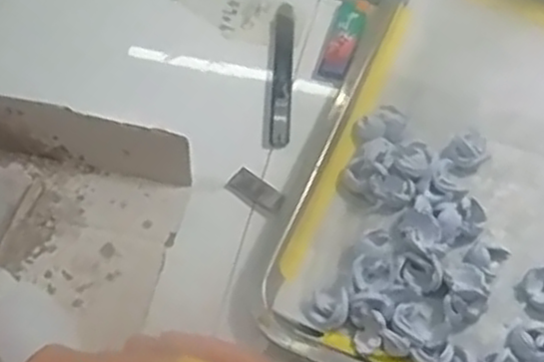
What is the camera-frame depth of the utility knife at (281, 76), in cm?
57.5
